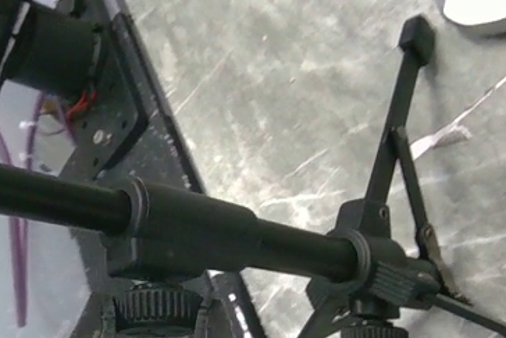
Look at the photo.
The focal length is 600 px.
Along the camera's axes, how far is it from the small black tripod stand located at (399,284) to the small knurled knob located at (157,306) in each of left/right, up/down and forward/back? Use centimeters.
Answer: Left: 7.2 centimeters, then down: 0.0 centimeters, then back: 5.3 centimeters
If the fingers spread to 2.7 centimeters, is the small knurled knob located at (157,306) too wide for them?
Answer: No
